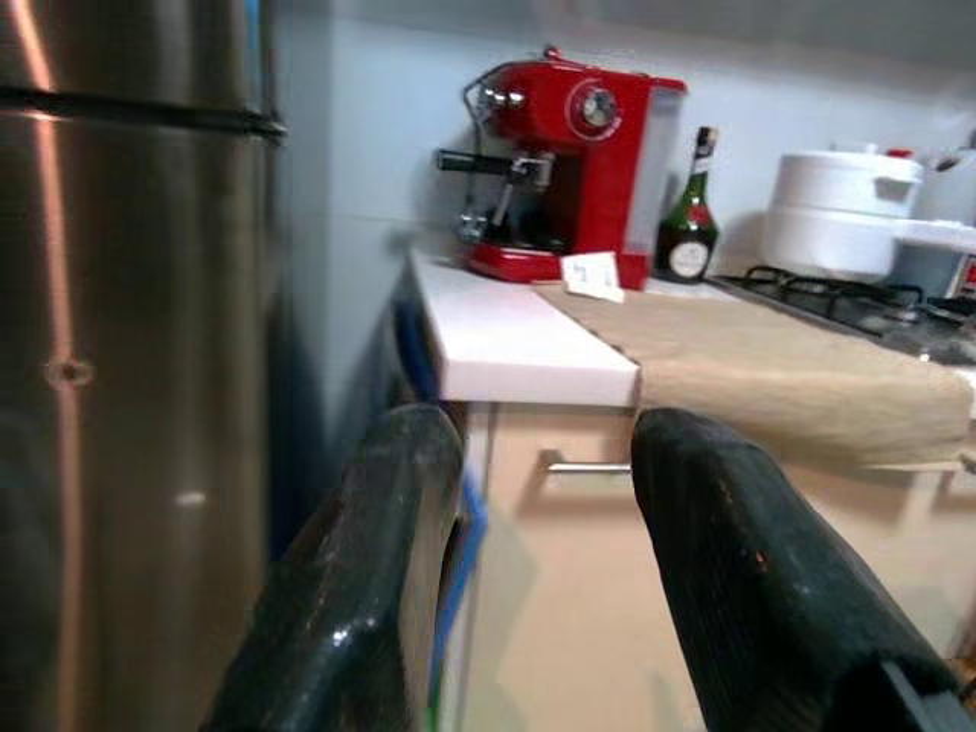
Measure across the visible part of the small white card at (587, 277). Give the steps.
Physical span ≈ 7.9 cm
Opposite edges: (561, 277), (618, 277)
Apparent span = 618 - 561 = 57 px
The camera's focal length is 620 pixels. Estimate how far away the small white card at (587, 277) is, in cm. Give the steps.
Depth = focal length · physical span / apparent span = 620 · 7.9 / 57 = 85.9 cm
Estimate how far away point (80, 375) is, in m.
0.384
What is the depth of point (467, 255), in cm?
85.3
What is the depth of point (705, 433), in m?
0.083
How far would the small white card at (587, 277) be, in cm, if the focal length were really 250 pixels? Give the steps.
Depth = focal length · physical span / apparent span = 250 · 7.9 / 57 = 34.6 cm
